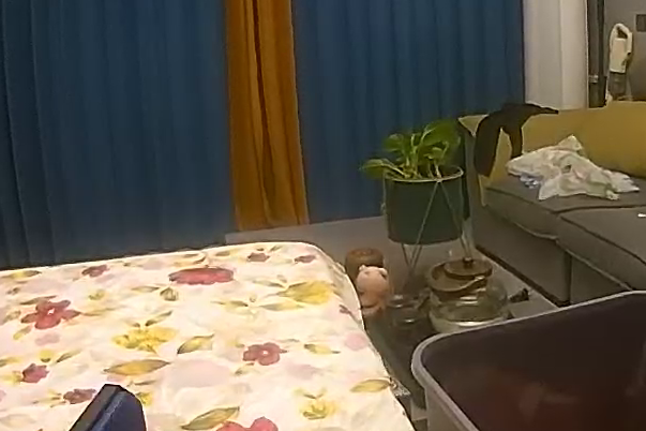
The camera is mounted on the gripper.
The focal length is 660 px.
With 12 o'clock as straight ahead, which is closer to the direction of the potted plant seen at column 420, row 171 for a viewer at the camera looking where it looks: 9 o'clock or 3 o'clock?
3 o'clock
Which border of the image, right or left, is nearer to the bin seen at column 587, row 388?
right
